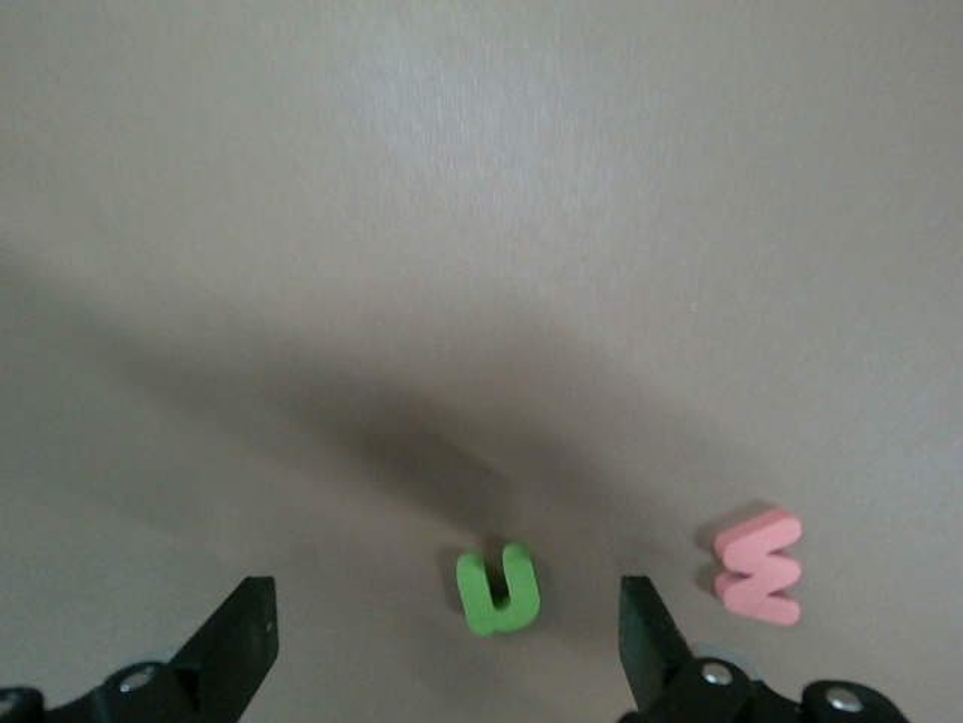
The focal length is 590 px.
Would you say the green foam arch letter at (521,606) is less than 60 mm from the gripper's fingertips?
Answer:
Yes
